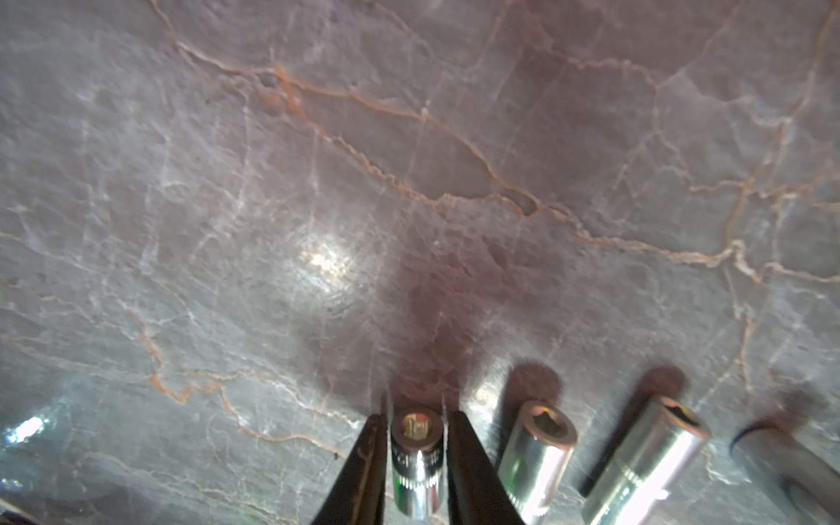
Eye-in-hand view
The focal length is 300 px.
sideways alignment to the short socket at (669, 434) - Right: 2.8 inches.
